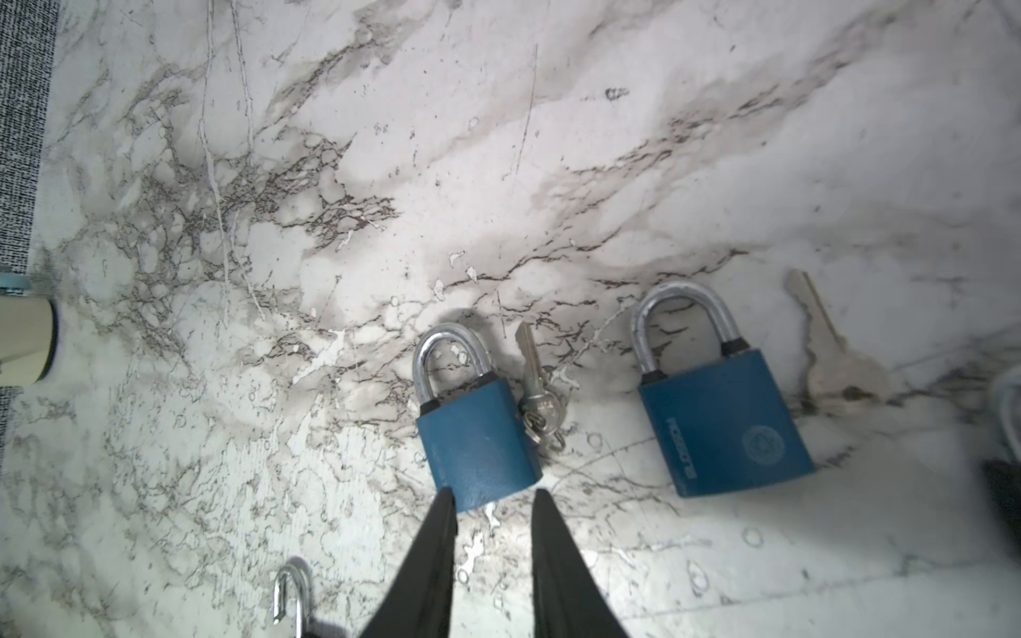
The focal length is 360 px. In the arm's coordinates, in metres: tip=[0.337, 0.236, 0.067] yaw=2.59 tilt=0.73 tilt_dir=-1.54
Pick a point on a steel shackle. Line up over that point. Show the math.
Steel shackle: at (448, 330)
Going straight down, the gripper lands at: (550, 458)
Gap right in the picture ~ -0.041 m
Gap up in the picture ~ 0.048 m
Picture right, in the arm's axes = (cos(yaw), sin(yaw)) = (cos(2.59), sin(2.59)) = (-0.852, 0.524)
Picture up, in the arm's axes = (-sin(yaw), cos(yaw)) = (-0.524, -0.852)
Move = gap right * picture right + gap up * picture up = -0.041 * (-0.852, 0.524) + 0.048 * (-0.524, -0.852) = (0.010, -0.062) m
New position = tip + move = (0.337, 0.236) + (0.010, -0.062) = (0.347, 0.174) m
Distance to move = sqrt(0.010**2 + (-0.062)**2) = 0.063 m
Lined up before moving (within 0.02 m)? 0.063 >= 0.02, so no
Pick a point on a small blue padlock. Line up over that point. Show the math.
Small blue padlock: at (731, 446)
Going straight down, the gripper lands at: (550, 458)
Gap right in the picture ~ 0.060 m
Gap up in the picture ~ 0.013 m
Picture right, in the arm's axes = (cos(yaw), sin(yaw)) = (cos(2.59), sin(2.59)) = (-0.852, 0.524)
Picture up, in the arm's axes = (-sin(yaw), cos(yaw)) = (-0.524, -0.852)
Move = gap right * picture right + gap up * picture up = 0.060 * (-0.852, 0.524) + 0.013 * (-0.524, -0.852) = (-0.058, 0.020) m
New position = tip + move = (0.337, 0.236) + (-0.058, 0.020) = (0.279, 0.256) m
Distance to move = sqrt((-0.058)**2 + 0.020**2) = 0.061 m
Lined up before moving (within 0.02 m)? 0.061 >= 0.02, so no
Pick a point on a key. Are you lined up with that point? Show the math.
Key: at (848, 377)
Going straight down, the gripper lands at: (550, 458)
Gap right in the picture ~ 0.092 m
Gap up in the picture ~ 0.031 m
Picture right, in the arm's axes = (cos(yaw), sin(yaw)) = (cos(2.59), sin(2.59)) = (-0.852, 0.524)
Picture up, in the arm's axes = (-sin(yaw), cos(yaw)) = (-0.524, -0.852)
Move = gap right * picture right + gap up * picture up = 0.092 * (-0.852, 0.524) + 0.031 * (-0.524, -0.852) = (-0.095, 0.022) m
New position = tip + move = (0.337, 0.236) + (-0.095, 0.022) = (0.242, 0.258) m
Distance to move = sqrt((-0.095)**2 + 0.022**2) = 0.098 m
Lined up (within 0.02 m)? 0.098 >= 0.02, so no
